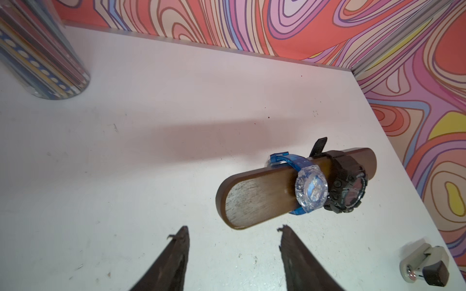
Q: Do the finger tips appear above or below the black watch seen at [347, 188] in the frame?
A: Below.
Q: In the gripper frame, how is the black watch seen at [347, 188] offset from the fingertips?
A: Right: 128 millimetres, down: 38 millimetres, forward: 79 millimetres.
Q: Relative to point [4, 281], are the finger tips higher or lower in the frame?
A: Higher.
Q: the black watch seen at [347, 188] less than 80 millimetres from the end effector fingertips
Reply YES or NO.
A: NO.
